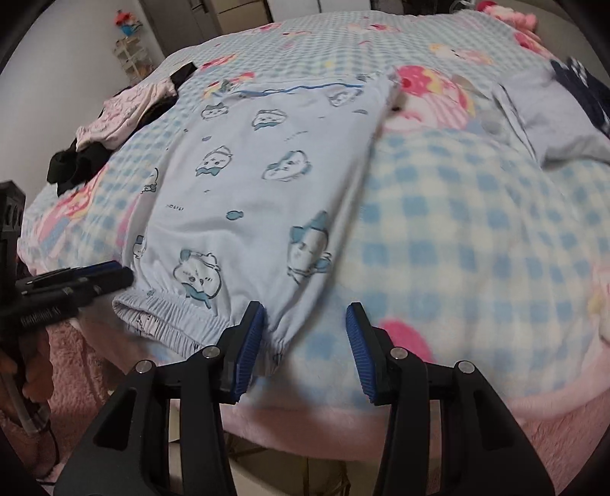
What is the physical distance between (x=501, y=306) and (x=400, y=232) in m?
0.077

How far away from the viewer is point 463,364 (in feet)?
0.211

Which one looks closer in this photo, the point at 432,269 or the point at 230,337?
the point at 230,337

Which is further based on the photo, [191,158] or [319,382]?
[191,158]

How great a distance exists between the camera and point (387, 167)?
152 millimetres

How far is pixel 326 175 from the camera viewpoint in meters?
0.151

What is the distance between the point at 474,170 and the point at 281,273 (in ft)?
0.495

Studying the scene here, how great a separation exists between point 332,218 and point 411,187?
0.057 m

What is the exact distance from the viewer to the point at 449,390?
0.198ft

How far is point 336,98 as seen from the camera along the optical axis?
0.219 metres

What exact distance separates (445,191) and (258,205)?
0.123m

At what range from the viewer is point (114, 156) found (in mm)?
276

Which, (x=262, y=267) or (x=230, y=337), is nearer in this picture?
(x=230, y=337)

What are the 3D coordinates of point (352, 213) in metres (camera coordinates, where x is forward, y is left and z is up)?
(0.140, -0.029, 0.022)

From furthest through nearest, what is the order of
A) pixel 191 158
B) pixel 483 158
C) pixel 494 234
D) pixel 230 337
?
pixel 191 158 → pixel 483 158 → pixel 494 234 → pixel 230 337

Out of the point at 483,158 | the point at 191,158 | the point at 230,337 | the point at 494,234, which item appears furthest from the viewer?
the point at 191,158

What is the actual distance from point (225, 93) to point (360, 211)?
29.8 centimetres

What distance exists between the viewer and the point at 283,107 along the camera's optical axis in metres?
0.226

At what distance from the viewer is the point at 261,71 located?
325mm

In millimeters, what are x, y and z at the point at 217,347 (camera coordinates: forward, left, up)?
(79, 32, -36)

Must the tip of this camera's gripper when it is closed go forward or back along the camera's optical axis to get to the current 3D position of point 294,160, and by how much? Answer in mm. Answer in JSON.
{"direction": "forward", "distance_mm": 39}

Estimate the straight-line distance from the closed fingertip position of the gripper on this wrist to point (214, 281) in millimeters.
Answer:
59

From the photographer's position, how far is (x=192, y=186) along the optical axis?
18.6cm

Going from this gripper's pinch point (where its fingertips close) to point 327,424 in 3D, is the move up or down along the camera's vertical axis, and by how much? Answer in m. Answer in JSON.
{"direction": "down", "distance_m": 0.056}

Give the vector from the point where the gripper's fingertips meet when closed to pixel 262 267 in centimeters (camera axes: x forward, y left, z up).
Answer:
(0.2, 2.4, 2.7)

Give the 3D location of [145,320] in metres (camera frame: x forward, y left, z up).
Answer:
(0.131, 0.110, -0.048)

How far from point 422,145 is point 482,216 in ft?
0.246
